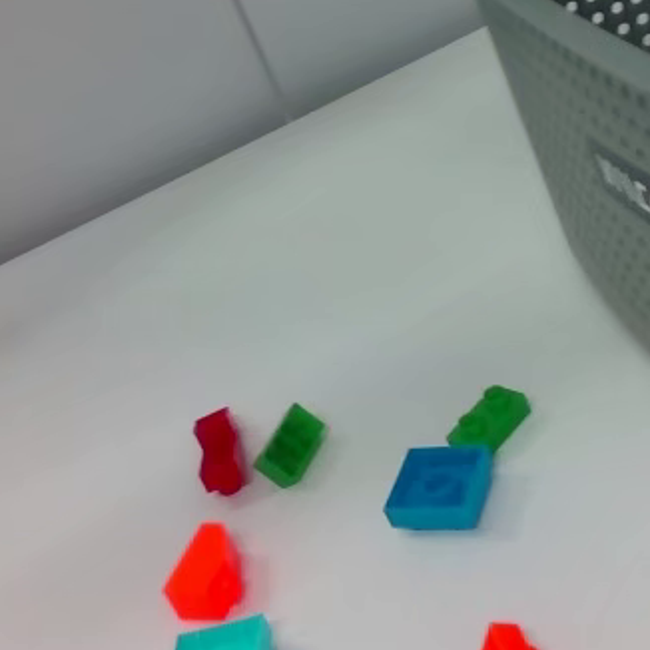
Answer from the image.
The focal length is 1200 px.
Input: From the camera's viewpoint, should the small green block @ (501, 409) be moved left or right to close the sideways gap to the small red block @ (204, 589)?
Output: left
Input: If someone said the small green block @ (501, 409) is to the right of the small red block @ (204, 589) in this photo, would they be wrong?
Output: no
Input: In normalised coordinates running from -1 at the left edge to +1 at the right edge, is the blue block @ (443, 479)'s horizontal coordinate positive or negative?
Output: positive
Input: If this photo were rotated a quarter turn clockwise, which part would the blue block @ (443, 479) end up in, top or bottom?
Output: bottom
